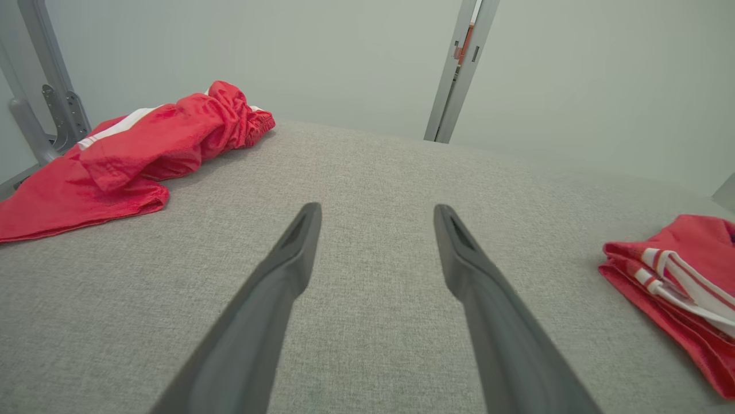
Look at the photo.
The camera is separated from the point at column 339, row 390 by 6.4in.
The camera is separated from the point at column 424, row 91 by 28.3in.
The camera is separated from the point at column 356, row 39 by 25.8in.
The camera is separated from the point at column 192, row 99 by 11.8in.
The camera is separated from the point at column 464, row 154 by 17.6in.
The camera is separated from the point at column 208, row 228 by 9.3in.
